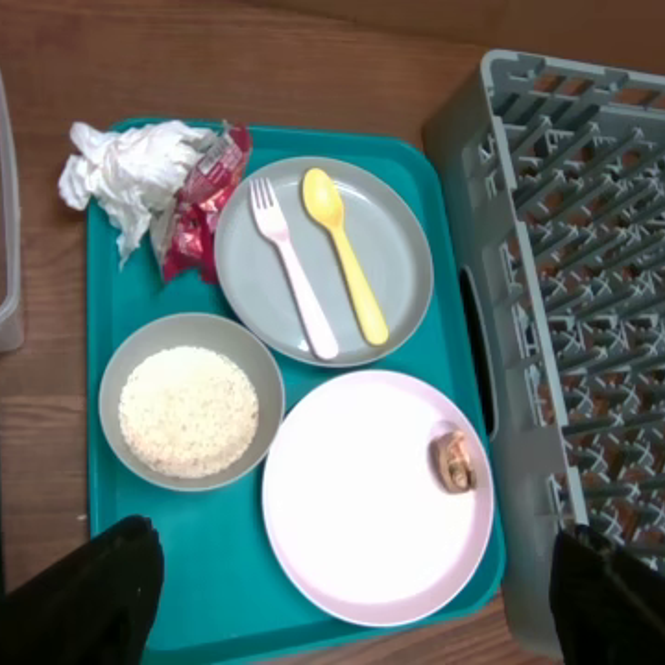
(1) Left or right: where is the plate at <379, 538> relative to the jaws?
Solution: right
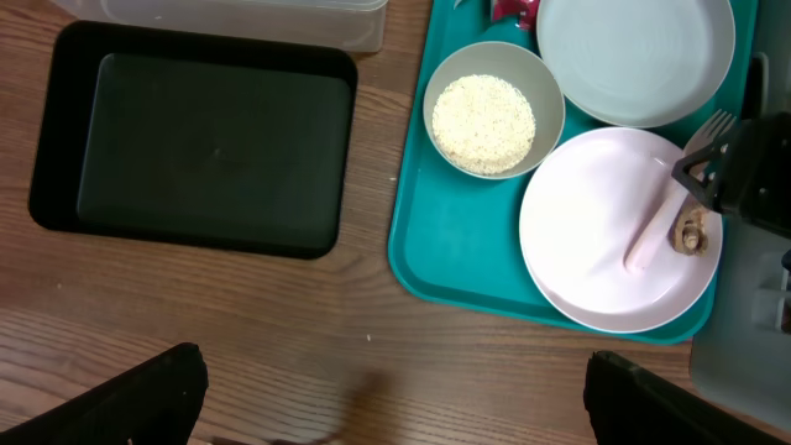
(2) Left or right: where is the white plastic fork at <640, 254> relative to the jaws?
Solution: right
